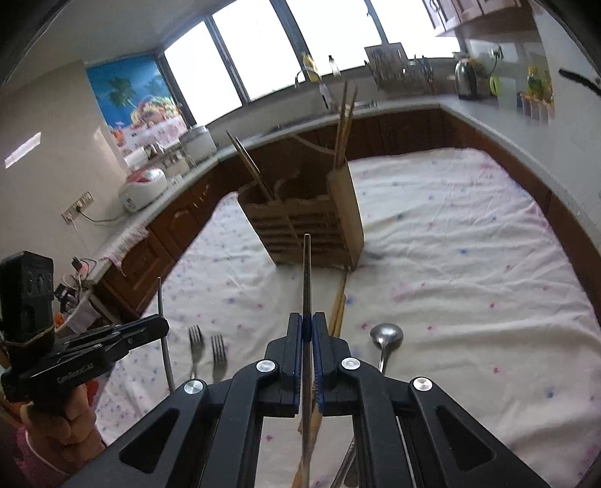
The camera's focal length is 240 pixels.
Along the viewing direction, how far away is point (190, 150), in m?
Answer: I'd say 1.625m.
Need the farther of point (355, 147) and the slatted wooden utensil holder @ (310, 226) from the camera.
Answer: I think point (355, 147).
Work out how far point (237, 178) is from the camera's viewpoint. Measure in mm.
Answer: The camera is 1535mm from point (237, 178).
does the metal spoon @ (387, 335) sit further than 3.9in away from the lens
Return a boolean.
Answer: true
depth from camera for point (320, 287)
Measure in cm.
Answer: Estimated at 31.6cm.
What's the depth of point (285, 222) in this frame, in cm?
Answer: About 31.6cm from the camera.
